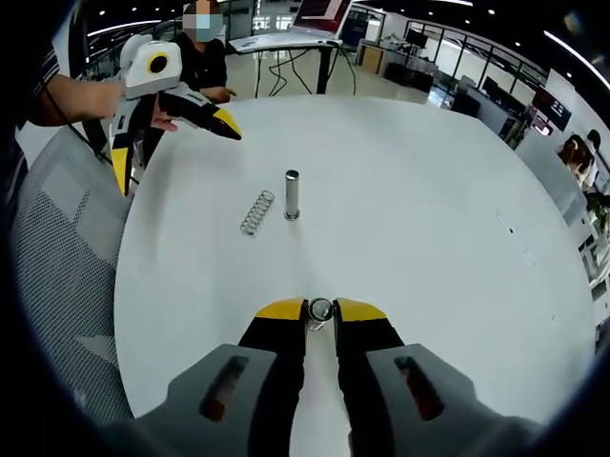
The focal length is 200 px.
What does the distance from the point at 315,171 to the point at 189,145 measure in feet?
0.809

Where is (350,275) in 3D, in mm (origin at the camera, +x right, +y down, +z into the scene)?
(35, 53, 187)

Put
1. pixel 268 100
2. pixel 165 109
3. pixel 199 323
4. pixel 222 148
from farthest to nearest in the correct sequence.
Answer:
1. pixel 268 100
2. pixel 222 148
3. pixel 165 109
4. pixel 199 323

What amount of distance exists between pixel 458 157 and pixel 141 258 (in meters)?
0.655

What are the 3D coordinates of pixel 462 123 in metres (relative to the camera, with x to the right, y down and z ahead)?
(0.599, -0.393, 0.576)

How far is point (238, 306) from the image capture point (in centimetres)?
15.6

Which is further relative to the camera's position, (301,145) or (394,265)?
(301,145)

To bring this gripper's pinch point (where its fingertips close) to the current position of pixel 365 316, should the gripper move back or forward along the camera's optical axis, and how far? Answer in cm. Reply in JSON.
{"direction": "back", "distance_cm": 3.8}

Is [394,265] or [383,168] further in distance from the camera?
[383,168]

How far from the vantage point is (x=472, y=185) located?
0.339 metres

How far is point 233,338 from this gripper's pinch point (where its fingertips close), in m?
0.079

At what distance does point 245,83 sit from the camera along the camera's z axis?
2.168m

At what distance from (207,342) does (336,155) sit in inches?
12.10

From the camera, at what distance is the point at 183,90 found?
0.177 meters

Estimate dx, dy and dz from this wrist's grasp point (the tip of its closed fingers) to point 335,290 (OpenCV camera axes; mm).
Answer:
(16, 2, 50)

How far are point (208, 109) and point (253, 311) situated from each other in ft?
0.750

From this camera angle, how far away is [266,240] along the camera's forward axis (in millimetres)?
202

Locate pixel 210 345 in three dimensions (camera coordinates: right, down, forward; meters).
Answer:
(-0.087, 0.104, 0.129)

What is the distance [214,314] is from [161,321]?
0.059m

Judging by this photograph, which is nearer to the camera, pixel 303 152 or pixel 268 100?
pixel 303 152

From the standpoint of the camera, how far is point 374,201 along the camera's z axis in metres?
0.258

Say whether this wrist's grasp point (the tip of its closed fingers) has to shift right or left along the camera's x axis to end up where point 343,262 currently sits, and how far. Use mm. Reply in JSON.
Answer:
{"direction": "right", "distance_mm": 26}

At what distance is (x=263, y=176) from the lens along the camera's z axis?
26.5 centimetres

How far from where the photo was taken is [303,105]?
0.445 metres

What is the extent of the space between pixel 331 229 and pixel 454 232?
0.184 meters

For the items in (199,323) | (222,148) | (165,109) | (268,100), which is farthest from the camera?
(268,100)

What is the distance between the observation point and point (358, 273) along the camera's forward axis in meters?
0.189
